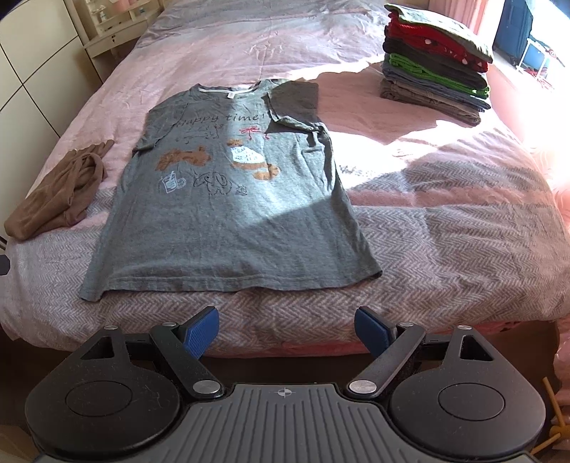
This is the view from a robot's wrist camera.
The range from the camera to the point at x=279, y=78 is 63.3 centimetres.
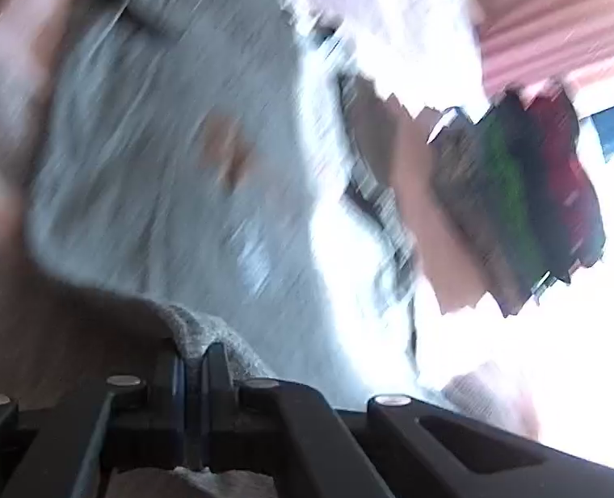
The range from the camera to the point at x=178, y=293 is 30.8 centimetres.
